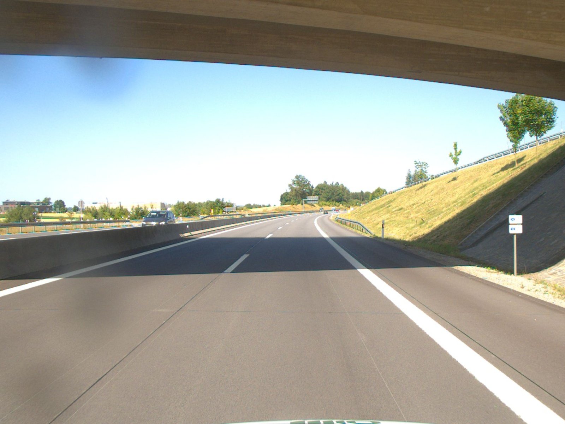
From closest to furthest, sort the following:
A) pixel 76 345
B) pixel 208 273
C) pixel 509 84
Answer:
pixel 76 345, pixel 208 273, pixel 509 84

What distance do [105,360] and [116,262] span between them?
1137 centimetres

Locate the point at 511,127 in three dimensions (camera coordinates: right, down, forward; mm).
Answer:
(23014, -8096, 56479)

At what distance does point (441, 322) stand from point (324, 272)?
22.0 feet

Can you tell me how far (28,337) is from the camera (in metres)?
7.02

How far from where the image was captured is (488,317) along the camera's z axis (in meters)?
8.42

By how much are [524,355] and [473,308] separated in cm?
298

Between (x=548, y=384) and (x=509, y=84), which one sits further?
(x=509, y=84)

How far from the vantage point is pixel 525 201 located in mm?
29015

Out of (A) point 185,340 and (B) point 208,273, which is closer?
(A) point 185,340

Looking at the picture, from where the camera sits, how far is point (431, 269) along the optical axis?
1573cm

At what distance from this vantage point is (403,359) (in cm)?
597

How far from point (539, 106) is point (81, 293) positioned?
45.9 meters

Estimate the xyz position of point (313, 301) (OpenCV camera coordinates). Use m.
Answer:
(0.54, 1.46, 9.78)

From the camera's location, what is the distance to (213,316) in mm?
8391

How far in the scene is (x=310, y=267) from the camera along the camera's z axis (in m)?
16.0

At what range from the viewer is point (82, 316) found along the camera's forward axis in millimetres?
8410

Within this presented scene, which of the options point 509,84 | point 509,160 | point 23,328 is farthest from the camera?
point 509,160

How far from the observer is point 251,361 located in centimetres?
587

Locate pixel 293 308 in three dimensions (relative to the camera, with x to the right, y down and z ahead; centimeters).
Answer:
(18, 147, 914)

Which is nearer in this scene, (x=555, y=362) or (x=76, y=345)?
(x=555, y=362)

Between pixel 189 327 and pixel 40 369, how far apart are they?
2345mm

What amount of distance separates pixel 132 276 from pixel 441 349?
8.81 meters
